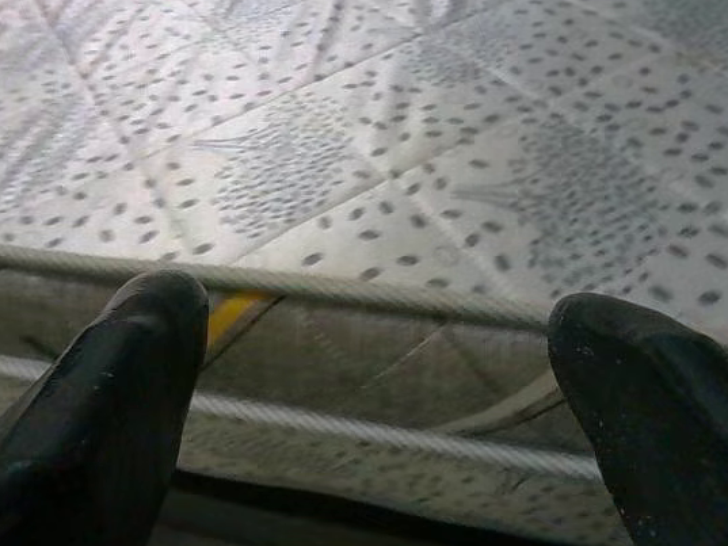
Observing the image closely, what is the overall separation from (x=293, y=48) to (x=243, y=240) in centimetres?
17.6

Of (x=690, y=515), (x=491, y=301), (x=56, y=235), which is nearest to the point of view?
(x=690, y=515)

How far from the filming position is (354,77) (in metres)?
0.34

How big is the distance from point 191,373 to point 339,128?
0.783ft

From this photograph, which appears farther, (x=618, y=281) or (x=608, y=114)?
(x=608, y=114)

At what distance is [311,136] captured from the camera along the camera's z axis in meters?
0.31

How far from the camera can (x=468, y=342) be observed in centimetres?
22.8

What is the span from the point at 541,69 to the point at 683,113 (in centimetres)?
8.0

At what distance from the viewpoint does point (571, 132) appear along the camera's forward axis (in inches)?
11.43

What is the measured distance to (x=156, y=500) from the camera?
0.260 ft

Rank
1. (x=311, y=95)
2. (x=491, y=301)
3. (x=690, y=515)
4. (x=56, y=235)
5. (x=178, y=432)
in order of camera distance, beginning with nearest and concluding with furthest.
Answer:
(x=690, y=515)
(x=178, y=432)
(x=491, y=301)
(x=56, y=235)
(x=311, y=95)

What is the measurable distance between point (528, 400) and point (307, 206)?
0.14 meters

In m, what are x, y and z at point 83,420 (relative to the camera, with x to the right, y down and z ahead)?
(-0.031, 0.016, 0.060)

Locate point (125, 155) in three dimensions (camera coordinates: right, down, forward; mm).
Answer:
(-139, -68, 316)

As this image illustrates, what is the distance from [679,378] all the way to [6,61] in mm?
492

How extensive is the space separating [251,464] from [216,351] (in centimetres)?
13.5

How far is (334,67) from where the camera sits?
352 millimetres

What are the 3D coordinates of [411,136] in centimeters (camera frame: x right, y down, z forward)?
(2.5, -7.3, 29.9)

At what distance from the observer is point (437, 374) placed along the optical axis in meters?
0.24

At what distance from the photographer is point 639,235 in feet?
0.80

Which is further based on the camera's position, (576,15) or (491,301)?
(576,15)

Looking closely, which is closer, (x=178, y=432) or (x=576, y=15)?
(x=178, y=432)

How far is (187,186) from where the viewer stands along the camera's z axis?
0.29 metres
